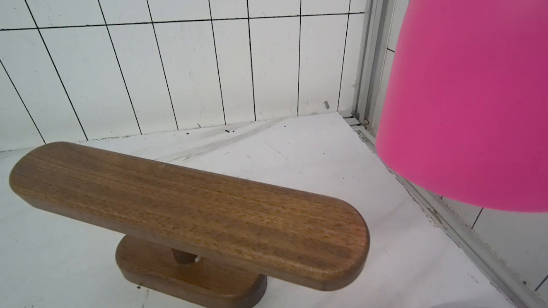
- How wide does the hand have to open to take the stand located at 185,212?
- Approximately 9.3 cm.
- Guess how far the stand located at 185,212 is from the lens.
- It's roughly 17.0 cm from the lens.
